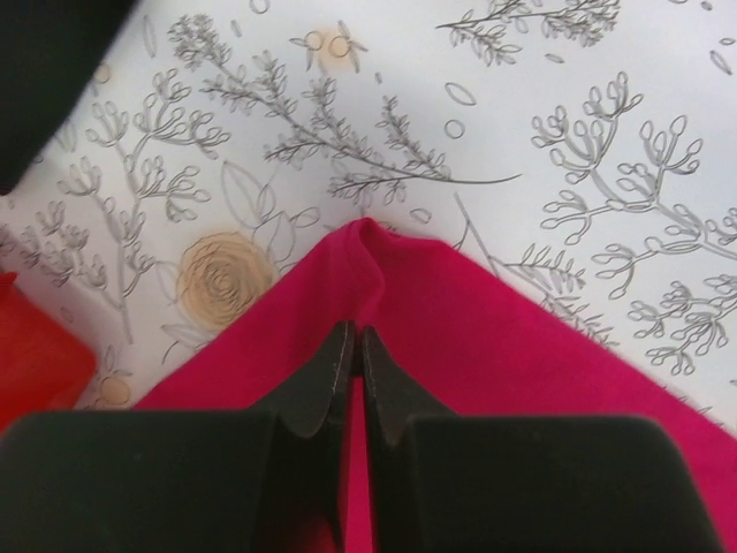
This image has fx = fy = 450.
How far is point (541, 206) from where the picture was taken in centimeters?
15.0
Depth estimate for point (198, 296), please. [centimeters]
17.0
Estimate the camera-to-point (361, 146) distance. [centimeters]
15.5
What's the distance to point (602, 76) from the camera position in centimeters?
14.3
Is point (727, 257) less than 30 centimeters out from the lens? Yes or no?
Yes.
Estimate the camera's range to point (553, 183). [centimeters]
14.9
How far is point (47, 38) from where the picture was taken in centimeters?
15.7
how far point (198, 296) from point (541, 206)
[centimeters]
12.7
